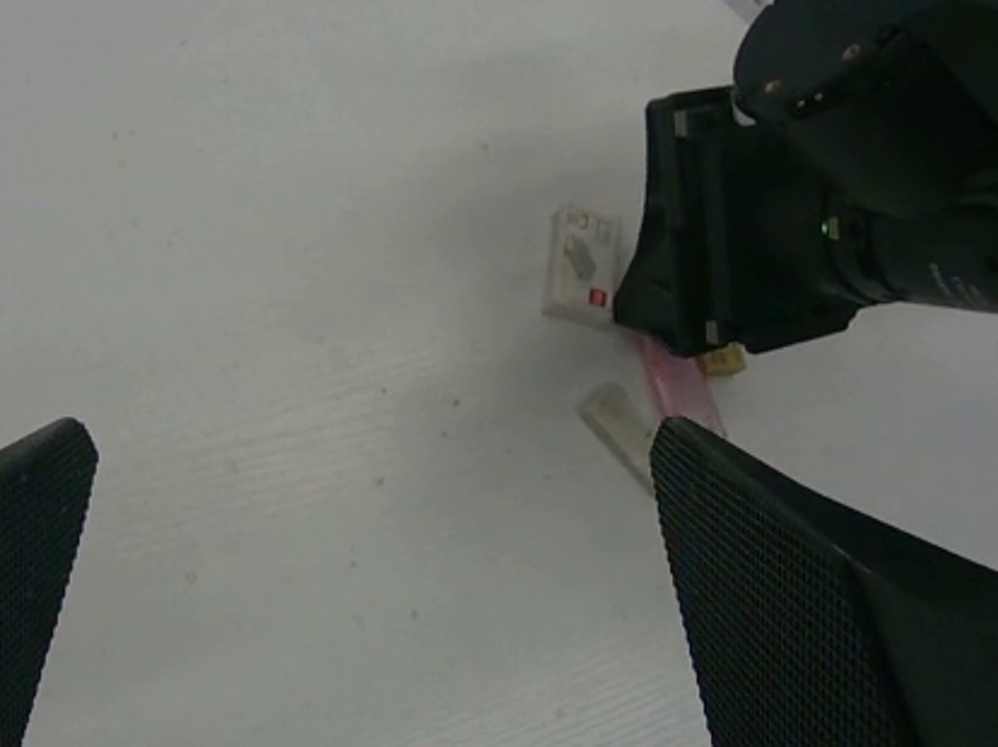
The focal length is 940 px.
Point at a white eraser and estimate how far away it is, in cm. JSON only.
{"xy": [582, 249], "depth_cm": 44.3}
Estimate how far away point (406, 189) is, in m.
0.450
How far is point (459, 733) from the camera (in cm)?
37.3
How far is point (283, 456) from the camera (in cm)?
39.4
